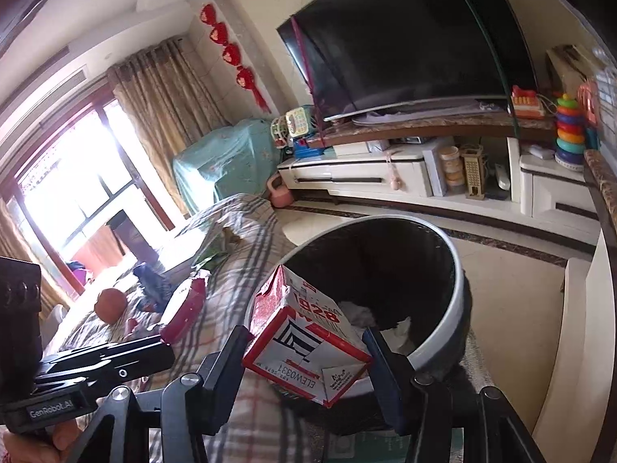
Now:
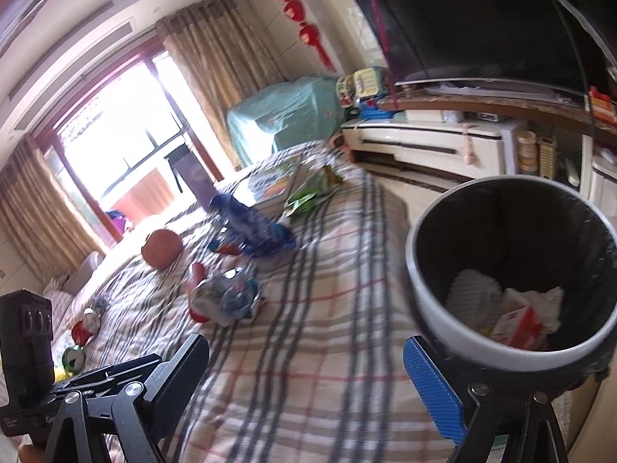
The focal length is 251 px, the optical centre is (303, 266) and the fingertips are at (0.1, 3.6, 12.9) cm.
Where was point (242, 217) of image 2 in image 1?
[153, 284]
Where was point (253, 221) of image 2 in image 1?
[160, 287]
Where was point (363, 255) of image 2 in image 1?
[229, 308]
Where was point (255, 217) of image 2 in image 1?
[161, 283]
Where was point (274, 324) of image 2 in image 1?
[175, 364]
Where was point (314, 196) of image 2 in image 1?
[214, 257]
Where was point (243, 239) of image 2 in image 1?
[154, 301]
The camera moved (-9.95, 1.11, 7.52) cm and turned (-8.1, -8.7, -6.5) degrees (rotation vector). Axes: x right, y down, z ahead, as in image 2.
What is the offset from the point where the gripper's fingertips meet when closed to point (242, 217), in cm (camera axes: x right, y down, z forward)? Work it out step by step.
Same point in image 1: (153, 284)
Lens distortion: too large to triangulate
Depth ≈ 27.0 cm
Right of the camera ≈ -6.9 cm
Down from the camera ≈ -5.5 cm
Offset = (right, down, depth) − fingertips = (-6.9, -5.5, 27.0) − (0.1, 3.6, 12.9) = (-7.0, -9.1, 14.1) cm
Would the fingertips close on that exact spot? no
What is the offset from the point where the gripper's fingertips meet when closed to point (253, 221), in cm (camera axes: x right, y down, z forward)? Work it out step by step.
Same point in image 1: (160, 287)
Lens distortion: too large to triangulate
Depth ≈ 26.9 cm
Right of the camera ≈ -5.5 cm
Down from the camera ≈ -4.9 cm
Offset = (right, down, depth) − fingertips = (-5.5, -4.9, 26.9) − (0.1, 3.6, 12.9) = (-5.6, -8.5, 14.0) cm
Would the fingertips close on that exact spot? no
